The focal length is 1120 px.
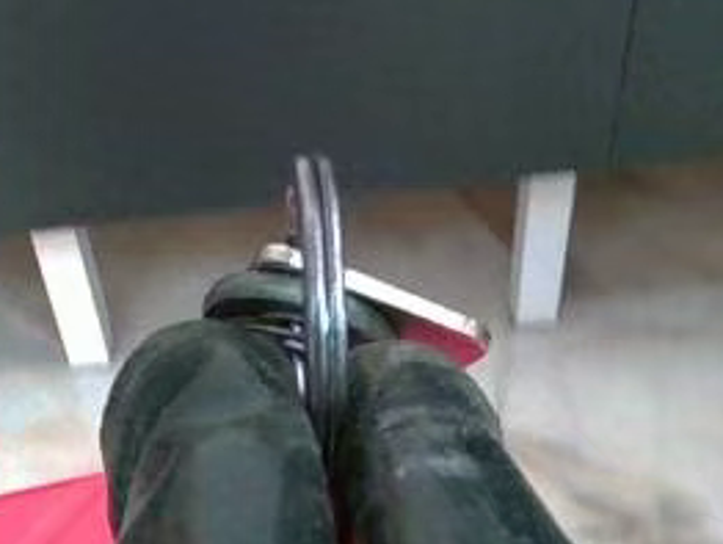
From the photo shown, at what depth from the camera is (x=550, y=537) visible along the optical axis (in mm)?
65

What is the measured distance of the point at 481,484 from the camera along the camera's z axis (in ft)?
0.22

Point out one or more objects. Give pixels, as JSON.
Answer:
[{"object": "thin metal key ring", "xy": [318, 225]}]

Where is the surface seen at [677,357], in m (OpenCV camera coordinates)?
(0.263, 0.074, 0.961)

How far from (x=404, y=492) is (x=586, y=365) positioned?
912 mm

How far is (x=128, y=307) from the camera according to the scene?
1.03 meters

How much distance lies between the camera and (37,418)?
36.72 inches

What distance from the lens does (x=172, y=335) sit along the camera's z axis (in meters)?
0.09

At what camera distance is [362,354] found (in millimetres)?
91

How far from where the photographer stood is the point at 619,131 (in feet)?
2.59

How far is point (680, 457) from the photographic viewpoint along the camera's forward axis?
882 mm

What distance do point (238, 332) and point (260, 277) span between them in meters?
0.02

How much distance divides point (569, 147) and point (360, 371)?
725mm

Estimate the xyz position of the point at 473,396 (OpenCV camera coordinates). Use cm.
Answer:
(0.8, 0.9, 8.3)
